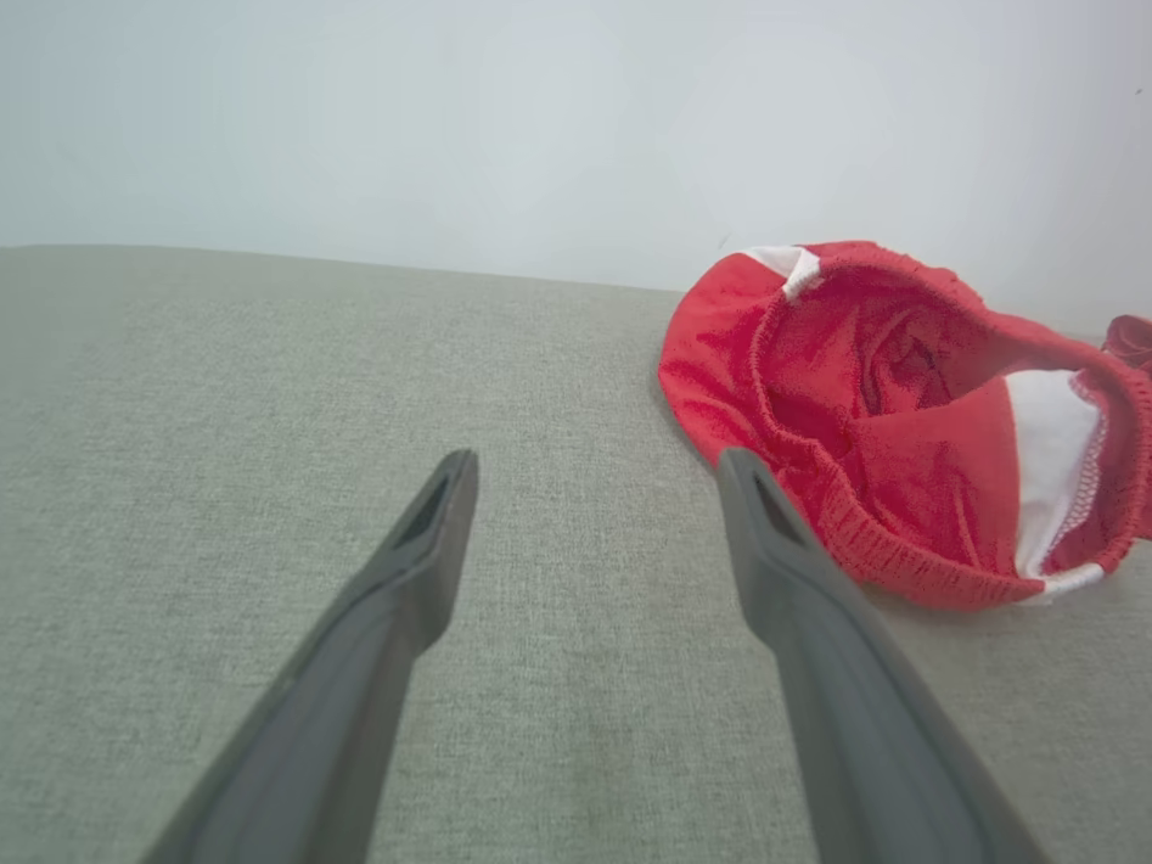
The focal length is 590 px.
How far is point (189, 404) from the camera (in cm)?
24.5
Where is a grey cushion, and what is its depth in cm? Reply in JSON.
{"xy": [133, 430], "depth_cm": 23.0}
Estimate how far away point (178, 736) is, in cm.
15.2
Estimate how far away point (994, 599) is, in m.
0.189
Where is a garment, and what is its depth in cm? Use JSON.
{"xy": [976, 454], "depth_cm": 20.0}
